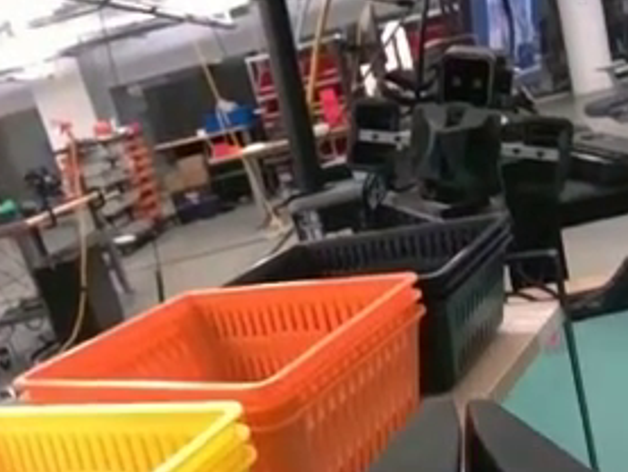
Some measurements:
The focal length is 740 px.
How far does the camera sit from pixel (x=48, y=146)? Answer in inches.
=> 189.5 in.
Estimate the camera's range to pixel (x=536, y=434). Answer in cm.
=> 8.6 cm or so.
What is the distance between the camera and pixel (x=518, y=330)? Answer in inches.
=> 17.4 in from the camera.
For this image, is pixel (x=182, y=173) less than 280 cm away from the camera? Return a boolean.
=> False
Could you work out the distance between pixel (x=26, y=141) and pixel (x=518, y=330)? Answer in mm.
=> approx 4743 mm
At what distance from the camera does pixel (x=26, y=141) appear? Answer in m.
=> About 4.759 m.
